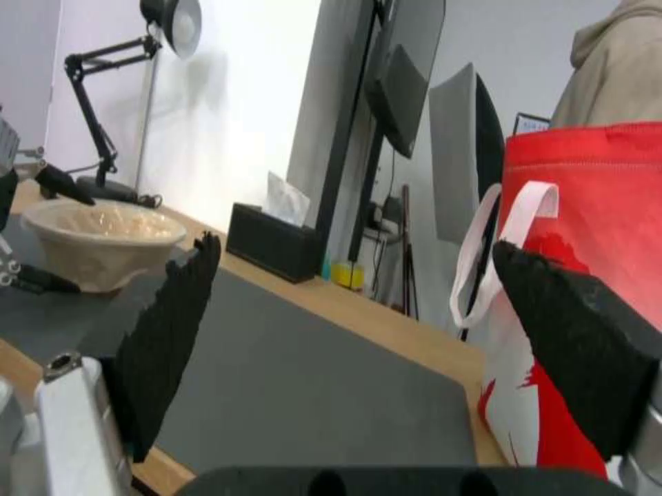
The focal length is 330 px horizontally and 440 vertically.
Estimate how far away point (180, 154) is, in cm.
107.5
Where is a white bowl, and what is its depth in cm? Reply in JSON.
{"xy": [109, 242], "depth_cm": 41.8}
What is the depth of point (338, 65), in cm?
107.2
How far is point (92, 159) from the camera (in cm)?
114.3
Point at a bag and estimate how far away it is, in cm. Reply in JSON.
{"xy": [583, 191], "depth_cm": 25.6}
